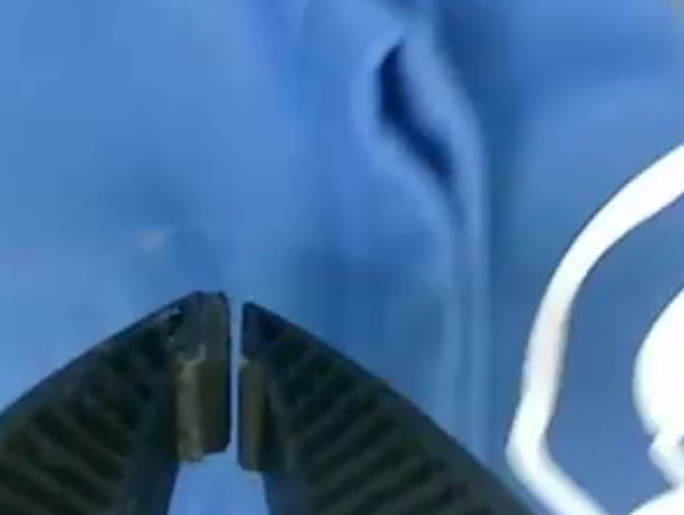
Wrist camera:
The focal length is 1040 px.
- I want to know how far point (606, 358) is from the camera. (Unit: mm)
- About 158 mm
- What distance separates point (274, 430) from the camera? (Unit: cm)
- About 11.5 cm
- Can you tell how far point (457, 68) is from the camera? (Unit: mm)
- About 134 mm
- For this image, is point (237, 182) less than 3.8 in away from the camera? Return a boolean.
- False
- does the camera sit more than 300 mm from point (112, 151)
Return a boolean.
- False
